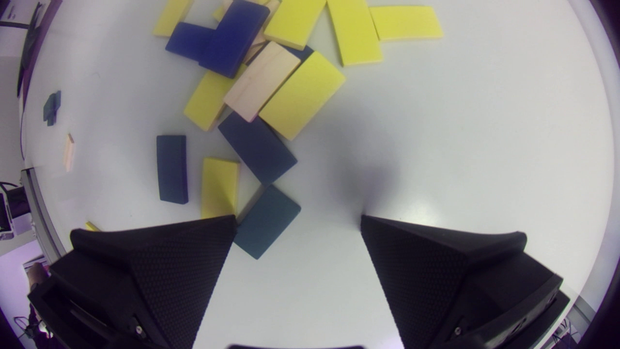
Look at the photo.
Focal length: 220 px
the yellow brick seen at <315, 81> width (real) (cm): 2.1
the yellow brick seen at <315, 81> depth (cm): 10.0
